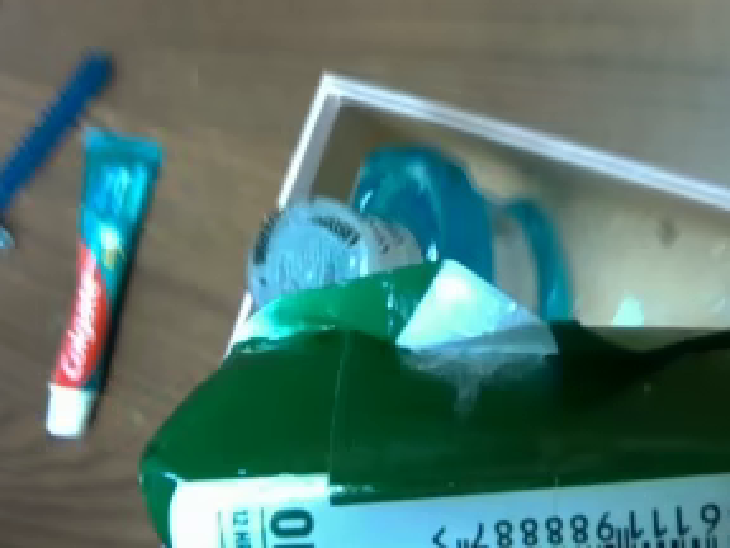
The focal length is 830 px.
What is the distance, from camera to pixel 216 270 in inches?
16.17

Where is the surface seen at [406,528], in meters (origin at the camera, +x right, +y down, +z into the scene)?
(0.004, 0.020, 0.067)

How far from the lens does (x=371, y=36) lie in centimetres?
38.4

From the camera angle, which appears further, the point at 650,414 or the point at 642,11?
the point at 642,11

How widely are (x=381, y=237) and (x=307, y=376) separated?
0.102 meters

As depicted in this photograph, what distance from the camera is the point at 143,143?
428 millimetres

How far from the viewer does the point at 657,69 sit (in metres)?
0.323

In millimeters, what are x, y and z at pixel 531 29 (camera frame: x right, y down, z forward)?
(72, -107, 350)

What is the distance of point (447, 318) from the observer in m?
0.084

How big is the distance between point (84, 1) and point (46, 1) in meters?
0.026

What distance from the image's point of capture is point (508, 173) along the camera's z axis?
34.8 cm

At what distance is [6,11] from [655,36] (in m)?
0.354

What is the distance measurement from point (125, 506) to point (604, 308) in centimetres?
25.1

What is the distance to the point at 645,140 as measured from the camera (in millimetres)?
323

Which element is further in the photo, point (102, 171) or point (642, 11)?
point (102, 171)

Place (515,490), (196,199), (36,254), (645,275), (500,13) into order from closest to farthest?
1. (515,490)
2. (645,275)
3. (500,13)
4. (196,199)
5. (36,254)

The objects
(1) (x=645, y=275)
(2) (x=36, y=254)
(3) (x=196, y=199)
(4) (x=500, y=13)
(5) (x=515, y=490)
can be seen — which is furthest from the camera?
(2) (x=36, y=254)

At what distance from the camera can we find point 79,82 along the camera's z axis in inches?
17.74

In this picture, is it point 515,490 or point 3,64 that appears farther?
point 3,64

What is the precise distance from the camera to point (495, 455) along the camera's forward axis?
0.066m

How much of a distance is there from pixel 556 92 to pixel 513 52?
0.028 metres

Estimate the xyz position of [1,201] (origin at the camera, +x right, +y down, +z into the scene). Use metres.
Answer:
(-0.187, -0.038, 0.472)

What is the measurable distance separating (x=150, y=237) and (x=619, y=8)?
24.9cm
